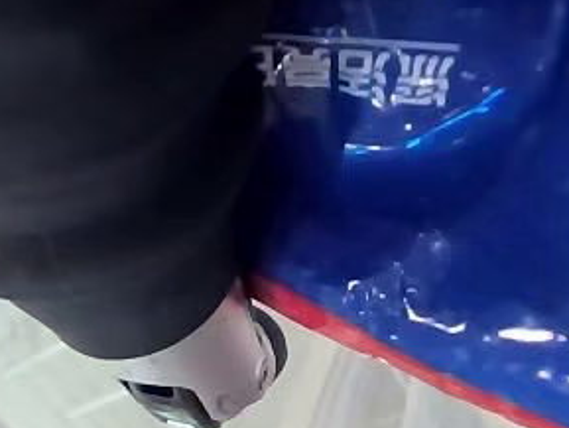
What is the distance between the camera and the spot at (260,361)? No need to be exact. about 10 cm
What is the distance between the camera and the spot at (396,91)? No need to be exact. about 7 cm
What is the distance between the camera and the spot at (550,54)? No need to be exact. about 7 cm
